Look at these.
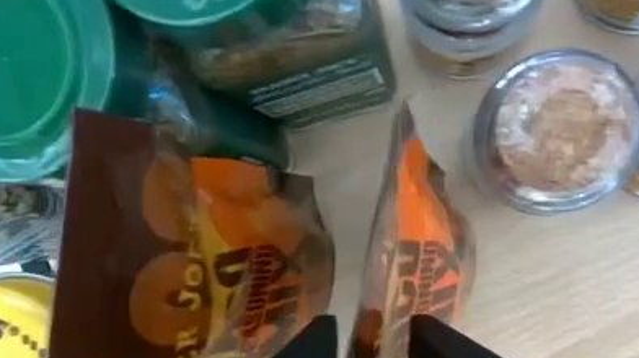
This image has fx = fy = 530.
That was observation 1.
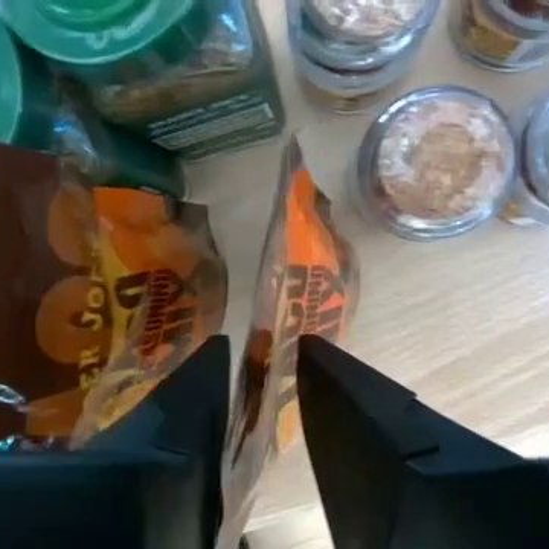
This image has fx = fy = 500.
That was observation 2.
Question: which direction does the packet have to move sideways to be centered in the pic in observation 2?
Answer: right

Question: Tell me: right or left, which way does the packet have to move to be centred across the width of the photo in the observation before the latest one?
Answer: right

